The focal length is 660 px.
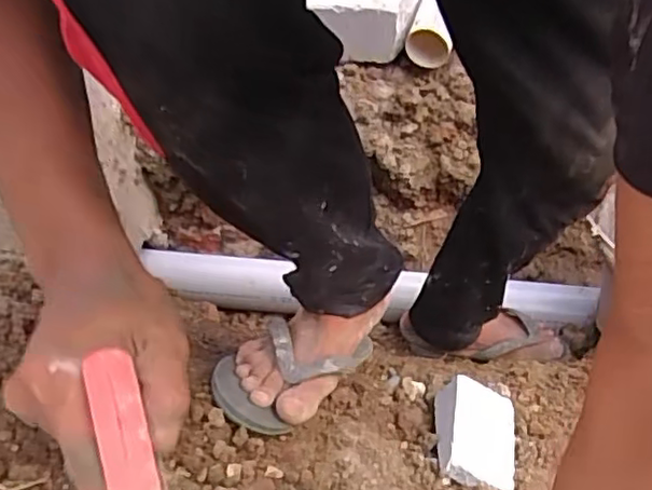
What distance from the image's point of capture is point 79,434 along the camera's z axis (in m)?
0.31

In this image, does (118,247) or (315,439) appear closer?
(118,247)

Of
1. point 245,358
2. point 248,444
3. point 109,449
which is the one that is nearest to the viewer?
point 109,449

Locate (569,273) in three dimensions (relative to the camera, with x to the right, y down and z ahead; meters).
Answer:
(0.423, 0.048, 1.094)

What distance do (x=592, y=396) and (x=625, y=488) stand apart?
0.104ft

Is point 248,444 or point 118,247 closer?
point 118,247

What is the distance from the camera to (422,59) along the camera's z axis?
44.50 inches

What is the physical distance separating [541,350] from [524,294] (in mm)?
147

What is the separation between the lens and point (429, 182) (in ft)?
3.62

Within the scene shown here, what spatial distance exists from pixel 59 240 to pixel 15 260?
1.377 feet

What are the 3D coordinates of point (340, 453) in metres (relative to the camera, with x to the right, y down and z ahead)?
(0.012, 0.172, 0.527)

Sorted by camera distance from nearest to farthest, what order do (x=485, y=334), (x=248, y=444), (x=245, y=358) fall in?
1. (x=248, y=444)
2. (x=245, y=358)
3. (x=485, y=334)

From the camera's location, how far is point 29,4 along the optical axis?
1.305ft

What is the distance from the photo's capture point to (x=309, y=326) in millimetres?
621

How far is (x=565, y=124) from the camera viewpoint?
1.977ft

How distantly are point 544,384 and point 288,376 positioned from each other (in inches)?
14.68

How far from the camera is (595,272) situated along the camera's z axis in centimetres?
107.5

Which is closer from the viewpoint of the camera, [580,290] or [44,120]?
[44,120]

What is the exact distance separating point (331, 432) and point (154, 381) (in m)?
0.26

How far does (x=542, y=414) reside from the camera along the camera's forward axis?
26.99 inches

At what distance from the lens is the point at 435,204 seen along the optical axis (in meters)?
1.10

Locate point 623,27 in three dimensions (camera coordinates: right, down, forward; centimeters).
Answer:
(7.8, -5.6, 17.2)

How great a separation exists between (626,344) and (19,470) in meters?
0.40
